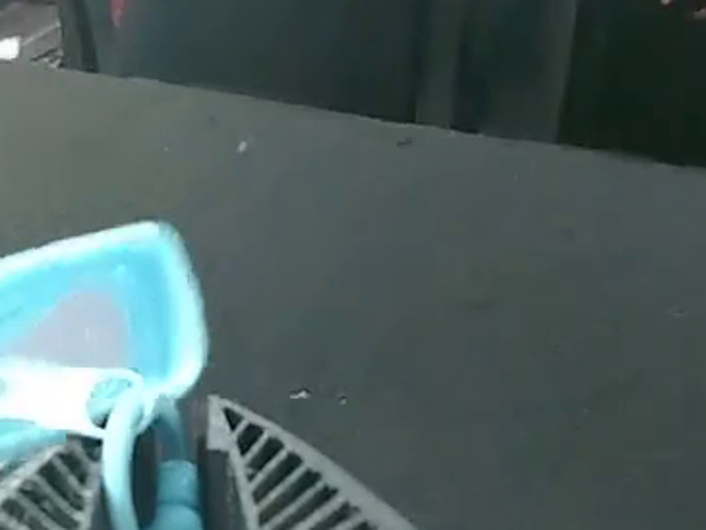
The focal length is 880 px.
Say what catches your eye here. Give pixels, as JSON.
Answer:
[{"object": "metal slider", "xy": [20, 393]}]

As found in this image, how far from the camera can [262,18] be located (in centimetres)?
72.7

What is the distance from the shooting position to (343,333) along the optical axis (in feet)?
1.181

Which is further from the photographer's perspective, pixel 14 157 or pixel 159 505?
pixel 14 157

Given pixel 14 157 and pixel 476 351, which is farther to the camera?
pixel 14 157

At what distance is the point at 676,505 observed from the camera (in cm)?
29.1

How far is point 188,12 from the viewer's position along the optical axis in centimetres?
74.1

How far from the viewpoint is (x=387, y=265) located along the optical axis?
397 mm

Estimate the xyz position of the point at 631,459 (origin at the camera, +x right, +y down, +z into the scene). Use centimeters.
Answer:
(9.2, 6.5, 30.6)

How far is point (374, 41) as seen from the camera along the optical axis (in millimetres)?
719

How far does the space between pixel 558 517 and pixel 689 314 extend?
0.398ft

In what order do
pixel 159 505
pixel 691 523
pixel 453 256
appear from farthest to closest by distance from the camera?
pixel 453 256, pixel 691 523, pixel 159 505

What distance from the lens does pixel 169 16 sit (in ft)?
2.449

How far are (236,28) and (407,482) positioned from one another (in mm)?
528

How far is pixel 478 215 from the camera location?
0.428 meters

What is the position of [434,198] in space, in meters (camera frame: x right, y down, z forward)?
(0.039, -0.033, 0.440)

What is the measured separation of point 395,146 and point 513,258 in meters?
0.115

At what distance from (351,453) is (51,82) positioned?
0.376 m
